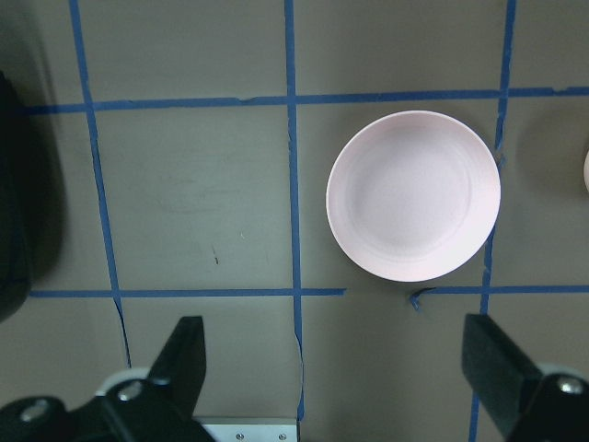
How far is it from the fingertips to the plate near (411, 200), in meters? 0.376 meters.
